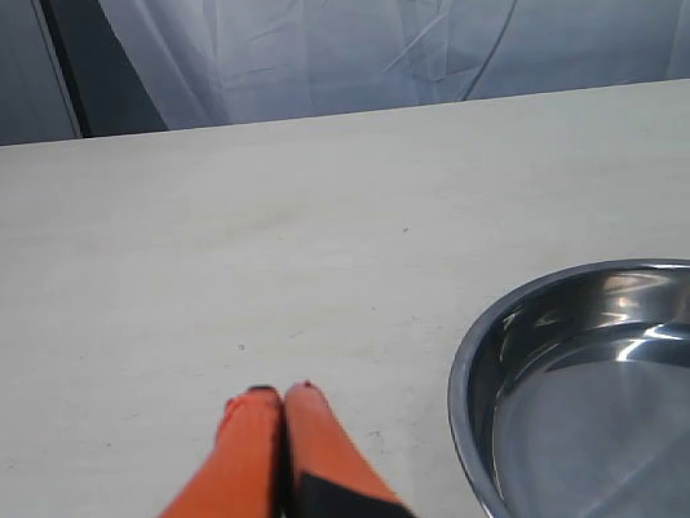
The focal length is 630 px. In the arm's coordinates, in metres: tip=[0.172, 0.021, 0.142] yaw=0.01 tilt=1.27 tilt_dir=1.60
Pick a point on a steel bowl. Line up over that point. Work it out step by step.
Steel bowl: at (587, 425)
Going straight down, the gripper lands: below the image
Error right in the image ≈ 0.147 m
Error up in the image ≈ 0.136 m
Image right, in the arm's axes = (cos(yaw), sin(yaw)) = (cos(0.01), sin(0.01)) = (1.000, 0.010)
Image up, in the arm's axes = (-sin(yaw), cos(yaw)) = (-0.010, 1.000)
Move = error right * image right + error up * image up = 0.147 * (1.000, 0.010) + 0.136 * (-0.010, 1.000) = (0.146, 0.137) m
Goal = tip + move = (0.172, 0.021) + (0.146, 0.137) = (0.318, 0.158) m
Distance to move = sqrt(0.146^2 + 0.137^2) = 0.200 m
Lined up to begin with (within 0.02 m)? 0.200 >= 0.02, so no
